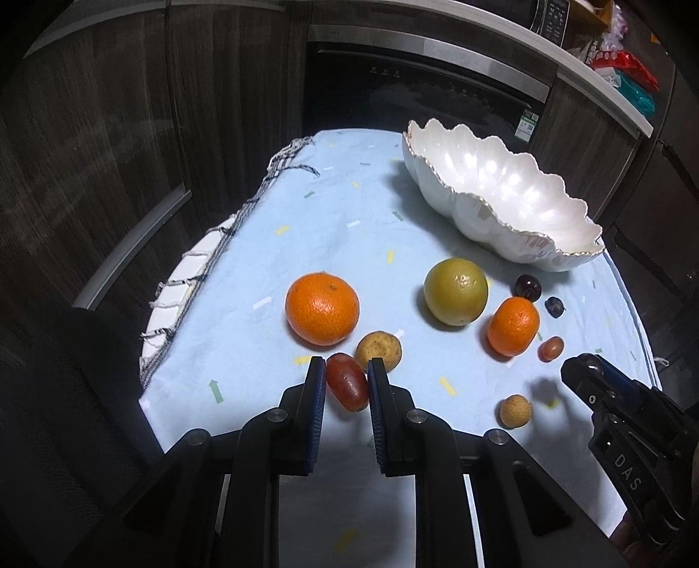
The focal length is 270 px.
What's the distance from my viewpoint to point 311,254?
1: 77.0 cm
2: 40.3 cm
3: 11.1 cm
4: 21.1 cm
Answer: 4
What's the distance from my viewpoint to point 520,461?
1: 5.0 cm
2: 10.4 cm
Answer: 1
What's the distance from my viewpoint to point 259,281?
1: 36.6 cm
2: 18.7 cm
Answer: 2
